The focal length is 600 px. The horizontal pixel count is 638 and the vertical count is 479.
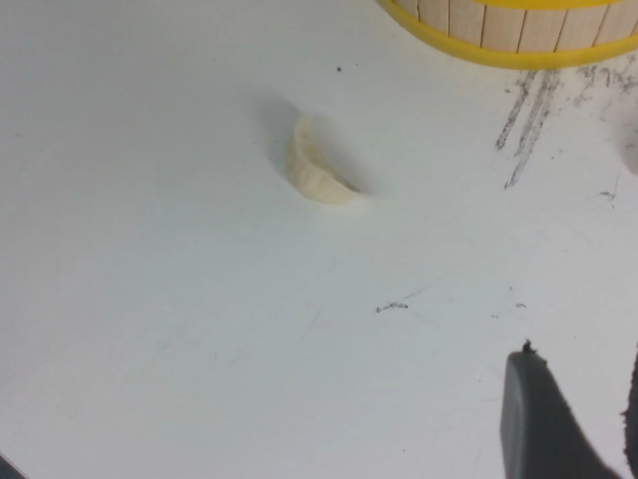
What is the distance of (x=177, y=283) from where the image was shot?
33.2cm

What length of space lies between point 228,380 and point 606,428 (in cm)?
18.4

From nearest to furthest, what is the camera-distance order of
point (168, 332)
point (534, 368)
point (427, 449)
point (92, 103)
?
point (534, 368)
point (427, 449)
point (168, 332)
point (92, 103)

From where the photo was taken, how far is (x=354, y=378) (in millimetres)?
300

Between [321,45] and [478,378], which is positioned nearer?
[478,378]

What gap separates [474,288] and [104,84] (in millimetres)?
249

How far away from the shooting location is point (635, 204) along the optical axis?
294 millimetres

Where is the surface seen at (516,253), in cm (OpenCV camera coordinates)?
(10.0, 0.7, 30.0)

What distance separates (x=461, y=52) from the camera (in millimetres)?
325

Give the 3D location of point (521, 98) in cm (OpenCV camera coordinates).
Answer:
(10.8, -7.5, 31.9)

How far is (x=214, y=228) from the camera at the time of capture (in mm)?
335

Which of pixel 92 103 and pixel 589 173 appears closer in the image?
pixel 589 173

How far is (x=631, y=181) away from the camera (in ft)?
0.974

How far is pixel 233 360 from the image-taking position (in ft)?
1.033

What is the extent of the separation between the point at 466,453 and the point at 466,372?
0.123 ft

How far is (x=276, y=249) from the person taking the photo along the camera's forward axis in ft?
1.068

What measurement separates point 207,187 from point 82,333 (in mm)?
104

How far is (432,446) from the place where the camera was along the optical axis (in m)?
0.285

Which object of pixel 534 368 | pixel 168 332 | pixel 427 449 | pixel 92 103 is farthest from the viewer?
pixel 92 103

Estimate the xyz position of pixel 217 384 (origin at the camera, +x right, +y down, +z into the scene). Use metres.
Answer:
(-0.052, 0.075, 0.313)

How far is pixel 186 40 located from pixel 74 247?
13.8cm

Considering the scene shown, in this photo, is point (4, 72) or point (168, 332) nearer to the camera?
point (168, 332)

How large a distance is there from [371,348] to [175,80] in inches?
7.73
